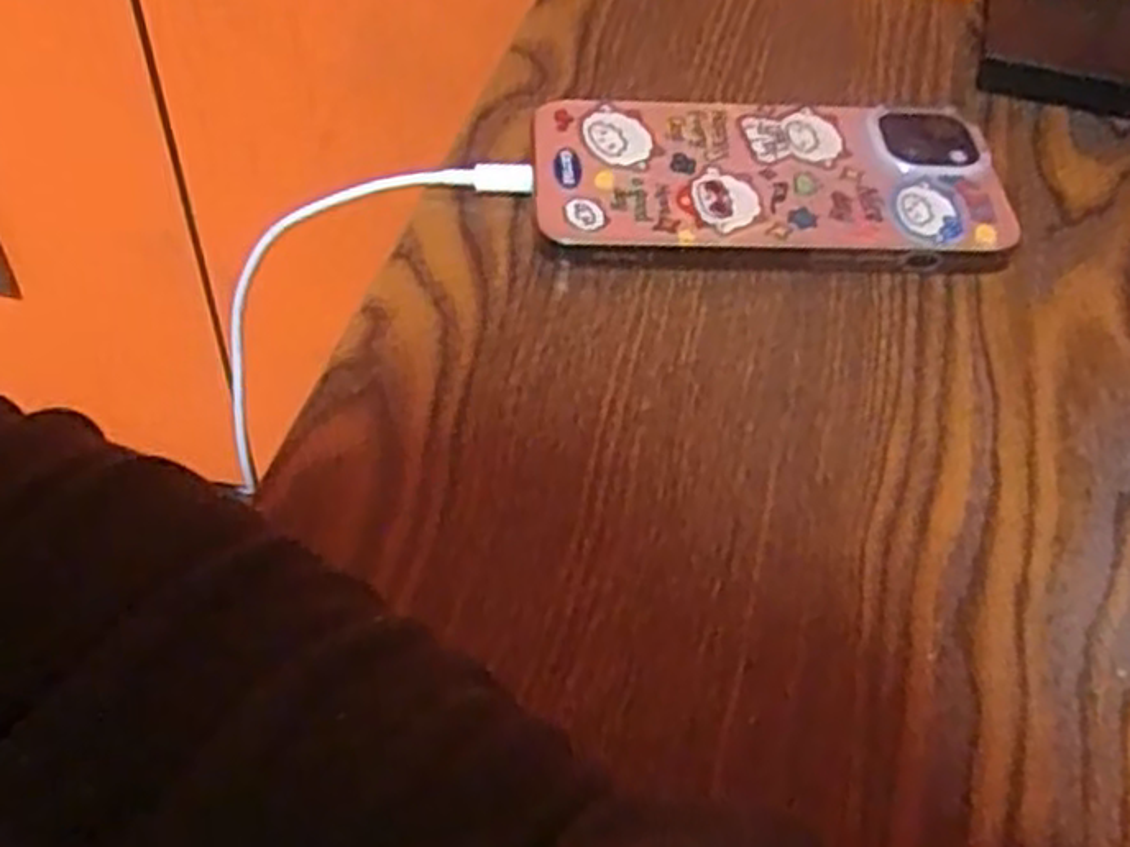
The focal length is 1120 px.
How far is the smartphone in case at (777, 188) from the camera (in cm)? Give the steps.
Endpoints: (533, 176), (1002, 185)
Real size ≈ 14.2 cm
Apparent size = √((1002 - 533)² + (185 - 176)²) = 469 px
Distance from the camera = focal length × real size / apparent size = 1120 × 14.2 / 469 = 33.9 cm
